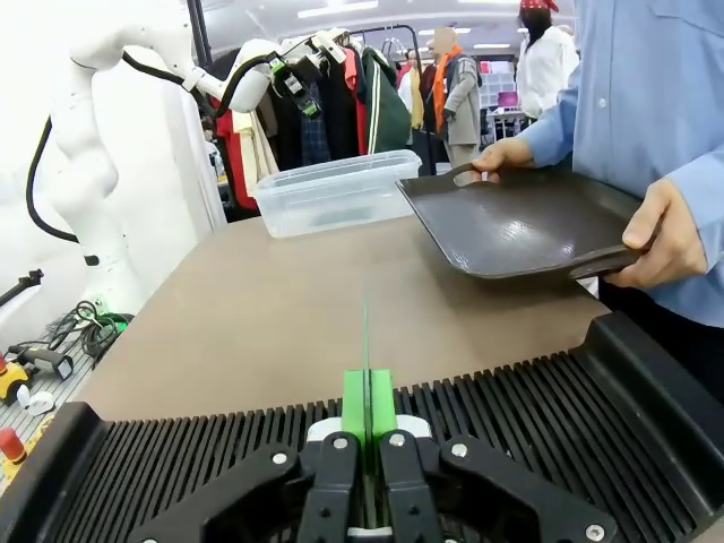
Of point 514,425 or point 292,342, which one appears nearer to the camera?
point 514,425

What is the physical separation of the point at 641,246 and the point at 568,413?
16.3 centimetres

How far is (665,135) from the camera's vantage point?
343mm

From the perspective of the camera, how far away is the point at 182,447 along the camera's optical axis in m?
0.263

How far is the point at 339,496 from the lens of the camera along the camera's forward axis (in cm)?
9.4

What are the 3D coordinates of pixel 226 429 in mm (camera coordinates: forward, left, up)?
(277, 100, -111)

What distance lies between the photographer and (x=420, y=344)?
375mm

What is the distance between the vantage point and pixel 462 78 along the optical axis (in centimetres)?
286.4

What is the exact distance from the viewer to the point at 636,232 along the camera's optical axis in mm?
286

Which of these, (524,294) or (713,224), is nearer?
(713,224)

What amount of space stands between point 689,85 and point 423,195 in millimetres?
438

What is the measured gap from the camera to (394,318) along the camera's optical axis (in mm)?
430

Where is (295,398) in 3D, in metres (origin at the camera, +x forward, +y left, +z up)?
(0.331, 0.056, -0.101)

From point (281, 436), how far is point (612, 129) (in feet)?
1.688

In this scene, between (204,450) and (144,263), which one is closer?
(204,450)

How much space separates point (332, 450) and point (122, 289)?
0.910m

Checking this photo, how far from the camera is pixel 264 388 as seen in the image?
353mm
